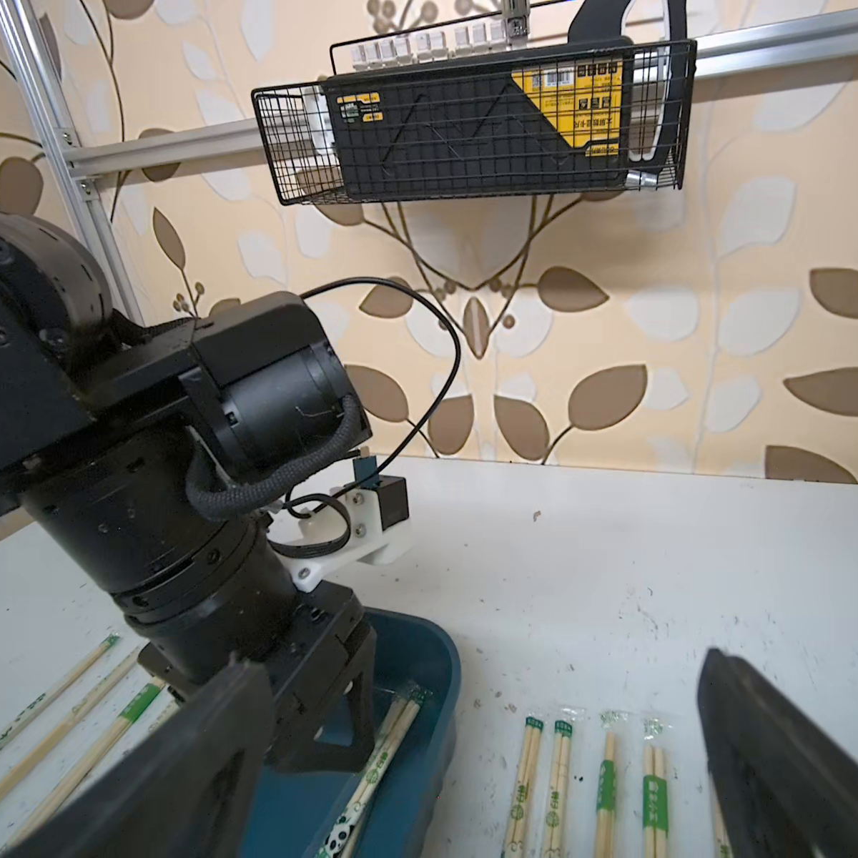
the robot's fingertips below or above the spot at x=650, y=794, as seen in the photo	above
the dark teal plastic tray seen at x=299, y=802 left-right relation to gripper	left
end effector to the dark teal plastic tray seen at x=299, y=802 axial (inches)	4.3
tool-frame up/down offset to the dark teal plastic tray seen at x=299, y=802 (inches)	9.9 down
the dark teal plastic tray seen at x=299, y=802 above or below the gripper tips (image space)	below
